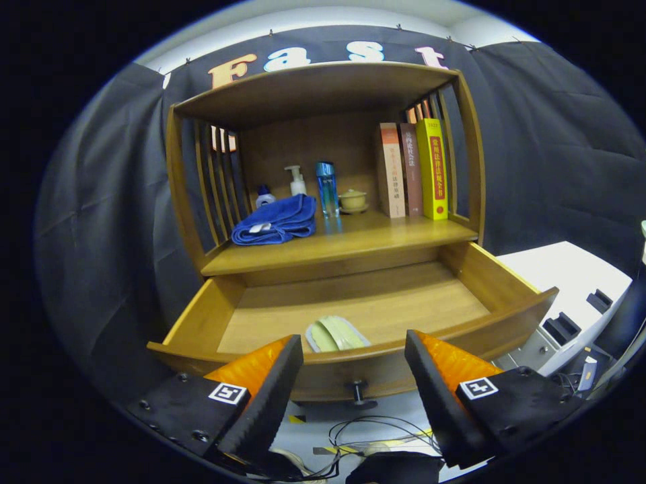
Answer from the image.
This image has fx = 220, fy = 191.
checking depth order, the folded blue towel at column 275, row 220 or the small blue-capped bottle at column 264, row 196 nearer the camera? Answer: Between the folded blue towel at column 275, row 220 and the small blue-capped bottle at column 264, row 196, the one closer to the camera is the folded blue towel.
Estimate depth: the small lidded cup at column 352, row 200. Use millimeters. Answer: The distance from the camera to the small lidded cup at column 352, row 200 is 630 mm.
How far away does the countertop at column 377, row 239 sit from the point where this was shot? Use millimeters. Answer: The camera depth at the countertop at column 377, row 239 is 422 mm.
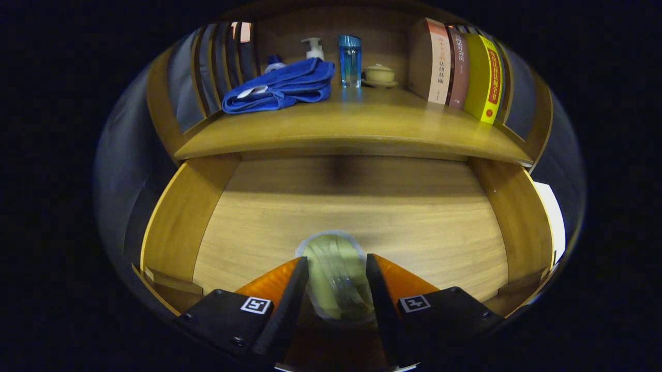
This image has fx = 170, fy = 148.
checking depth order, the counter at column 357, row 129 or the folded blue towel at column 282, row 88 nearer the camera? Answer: Between the counter at column 357, row 129 and the folded blue towel at column 282, row 88, the one closer to the camera is the counter.
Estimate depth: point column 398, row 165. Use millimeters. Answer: The distance from the camera to point column 398, row 165 is 306 mm.
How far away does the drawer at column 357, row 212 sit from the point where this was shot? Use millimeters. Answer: The camera depth at the drawer at column 357, row 212 is 248 mm.
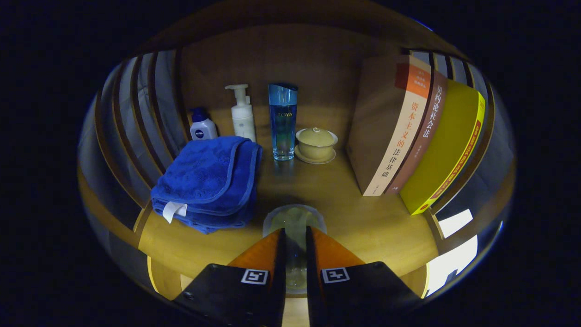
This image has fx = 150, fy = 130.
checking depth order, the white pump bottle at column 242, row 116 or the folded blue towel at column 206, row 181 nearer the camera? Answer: Between the white pump bottle at column 242, row 116 and the folded blue towel at column 206, row 181, the one closer to the camera is the folded blue towel.
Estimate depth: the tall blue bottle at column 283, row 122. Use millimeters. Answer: The distance from the camera to the tall blue bottle at column 283, row 122 is 282 mm.
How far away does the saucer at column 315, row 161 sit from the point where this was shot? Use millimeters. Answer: The camera depth at the saucer at column 315, row 161 is 320 mm.
